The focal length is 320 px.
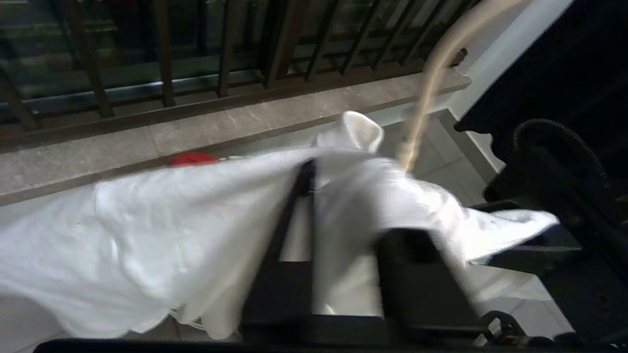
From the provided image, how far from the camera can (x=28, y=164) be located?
0.648 meters

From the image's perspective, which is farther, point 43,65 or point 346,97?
point 346,97

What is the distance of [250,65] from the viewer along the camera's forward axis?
866 millimetres

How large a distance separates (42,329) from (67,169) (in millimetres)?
376

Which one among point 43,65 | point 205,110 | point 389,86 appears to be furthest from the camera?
point 389,86

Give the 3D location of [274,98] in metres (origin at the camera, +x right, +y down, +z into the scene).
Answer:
(-0.118, -0.233, 0.917)

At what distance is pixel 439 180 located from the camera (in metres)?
1.449

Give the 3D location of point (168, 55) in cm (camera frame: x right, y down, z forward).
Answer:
(-29.3, -24.9, 63.3)

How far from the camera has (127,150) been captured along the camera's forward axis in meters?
0.730

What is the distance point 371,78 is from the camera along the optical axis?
1.087 m

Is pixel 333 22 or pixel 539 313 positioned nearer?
pixel 333 22

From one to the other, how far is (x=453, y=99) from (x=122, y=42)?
1.425 m

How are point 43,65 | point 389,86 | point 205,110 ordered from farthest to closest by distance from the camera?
point 389,86 → point 205,110 → point 43,65

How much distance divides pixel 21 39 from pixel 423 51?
112.3cm

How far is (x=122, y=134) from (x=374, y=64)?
2.550ft

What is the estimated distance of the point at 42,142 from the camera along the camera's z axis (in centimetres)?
66.4

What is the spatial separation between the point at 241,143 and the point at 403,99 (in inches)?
24.28

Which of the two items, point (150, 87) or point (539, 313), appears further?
point (539, 313)

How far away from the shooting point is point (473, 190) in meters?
1.485

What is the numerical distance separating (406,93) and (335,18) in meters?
0.498

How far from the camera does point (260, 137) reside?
2.904 ft

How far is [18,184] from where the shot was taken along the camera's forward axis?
0.629 meters

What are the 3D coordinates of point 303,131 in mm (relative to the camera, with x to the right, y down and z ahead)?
(-36, -149, 984)
